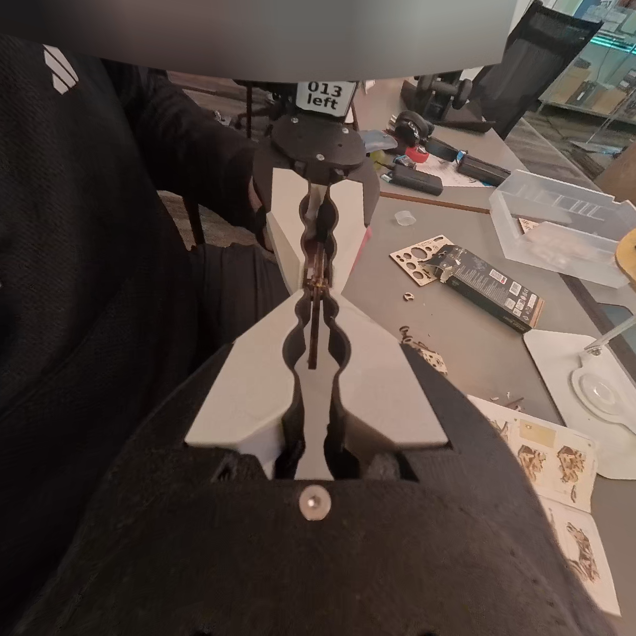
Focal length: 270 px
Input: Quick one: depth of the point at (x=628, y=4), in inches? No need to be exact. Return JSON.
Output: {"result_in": 121}
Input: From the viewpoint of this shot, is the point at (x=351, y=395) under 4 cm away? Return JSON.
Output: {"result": false}
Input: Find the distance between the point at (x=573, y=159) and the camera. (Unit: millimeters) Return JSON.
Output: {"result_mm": 3075}
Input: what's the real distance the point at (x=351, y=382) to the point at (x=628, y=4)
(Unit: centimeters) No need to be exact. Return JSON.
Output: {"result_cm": 592}
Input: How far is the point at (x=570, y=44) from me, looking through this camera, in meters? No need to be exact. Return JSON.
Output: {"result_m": 1.05}
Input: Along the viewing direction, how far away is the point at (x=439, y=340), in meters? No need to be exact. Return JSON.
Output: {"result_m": 0.43}
